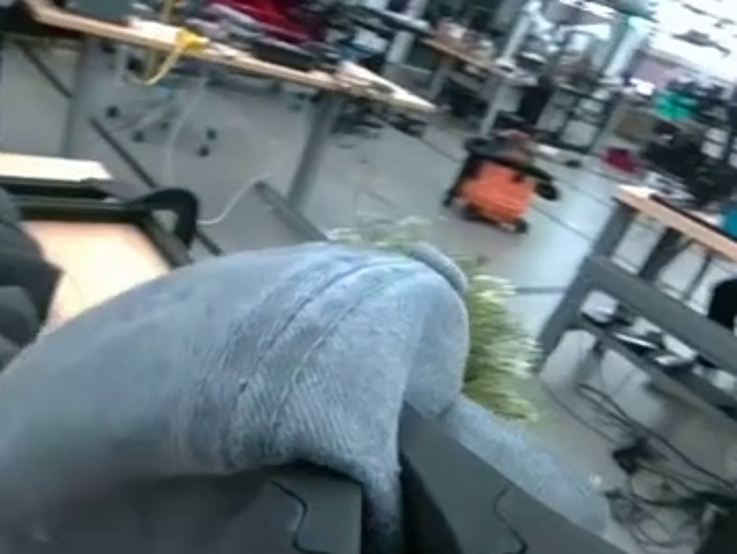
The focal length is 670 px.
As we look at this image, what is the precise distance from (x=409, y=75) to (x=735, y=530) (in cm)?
420.2

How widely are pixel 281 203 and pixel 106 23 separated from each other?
1443 mm

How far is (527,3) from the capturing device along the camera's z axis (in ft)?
17.21

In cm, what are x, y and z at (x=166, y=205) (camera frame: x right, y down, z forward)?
(-25.0, -8.8, 80.7)

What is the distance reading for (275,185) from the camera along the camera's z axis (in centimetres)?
372.4

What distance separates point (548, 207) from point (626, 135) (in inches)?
36.25

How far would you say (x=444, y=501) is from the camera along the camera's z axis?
0.07 m

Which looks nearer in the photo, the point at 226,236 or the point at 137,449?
the point at 137,449

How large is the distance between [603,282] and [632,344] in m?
0.27

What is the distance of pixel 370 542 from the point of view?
7.6 centimetres

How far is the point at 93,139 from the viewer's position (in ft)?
10.51

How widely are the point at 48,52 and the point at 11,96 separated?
52.6cm

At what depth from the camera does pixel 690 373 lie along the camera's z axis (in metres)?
2.58

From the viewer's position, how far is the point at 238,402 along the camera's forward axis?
84 mm

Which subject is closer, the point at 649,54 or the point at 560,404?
the point at 560,404

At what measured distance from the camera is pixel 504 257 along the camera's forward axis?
400.9 centimetres

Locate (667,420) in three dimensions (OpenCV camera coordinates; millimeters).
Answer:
(1213, 591, 2834)

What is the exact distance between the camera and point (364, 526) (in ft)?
0.23

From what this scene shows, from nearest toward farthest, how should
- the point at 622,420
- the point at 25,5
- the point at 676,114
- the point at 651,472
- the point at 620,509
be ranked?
the point at 25,5
the point at 620,509
the point at 651,472
the point at 622,420
the point at 676,114

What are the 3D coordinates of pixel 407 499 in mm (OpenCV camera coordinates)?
(4, 26, 79)

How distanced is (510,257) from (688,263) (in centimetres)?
125.5

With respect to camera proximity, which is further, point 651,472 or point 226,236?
point 226,236

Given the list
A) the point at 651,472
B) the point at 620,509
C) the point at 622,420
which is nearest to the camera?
the point at 620,509
